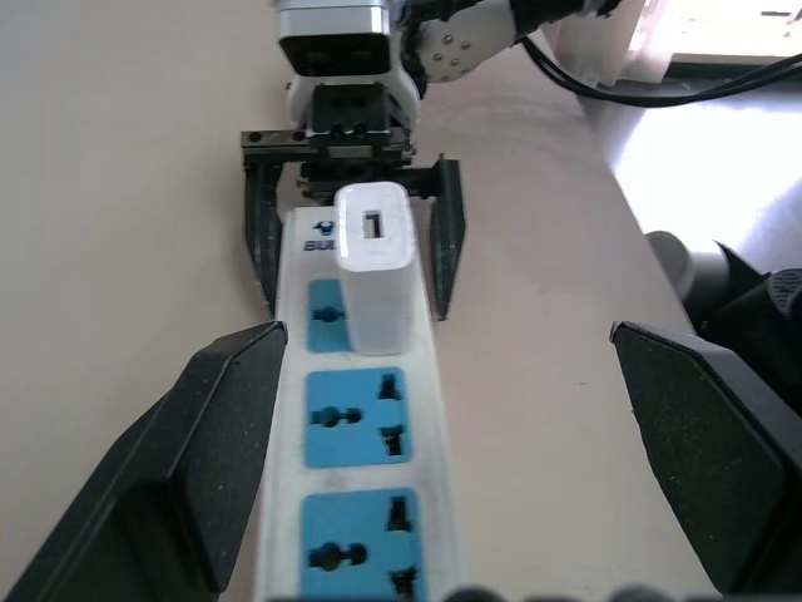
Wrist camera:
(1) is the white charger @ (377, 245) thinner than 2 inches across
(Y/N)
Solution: Y.
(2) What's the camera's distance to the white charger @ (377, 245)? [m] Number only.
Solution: 0.149
